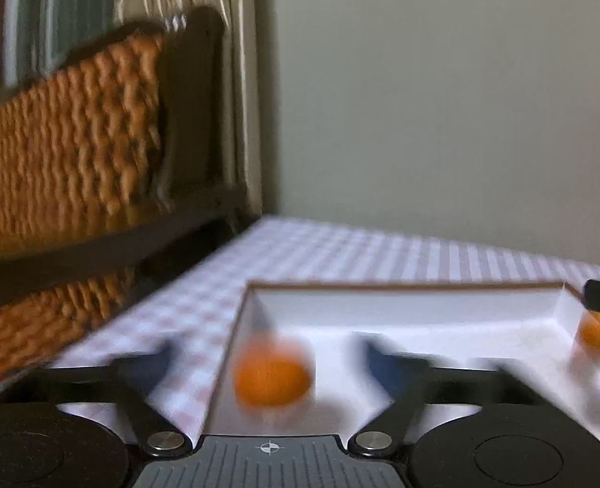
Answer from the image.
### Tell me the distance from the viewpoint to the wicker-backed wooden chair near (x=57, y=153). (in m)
Depth: 0.575 meters.

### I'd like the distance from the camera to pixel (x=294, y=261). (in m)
0.455 meters, roughly.

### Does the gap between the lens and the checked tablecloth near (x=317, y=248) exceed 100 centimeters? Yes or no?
no

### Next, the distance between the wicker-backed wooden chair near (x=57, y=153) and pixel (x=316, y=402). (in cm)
Looks like 67.7 centimeters.

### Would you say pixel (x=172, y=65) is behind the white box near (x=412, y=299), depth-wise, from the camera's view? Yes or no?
yes

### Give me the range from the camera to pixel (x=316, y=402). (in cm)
22.2 centimeters.

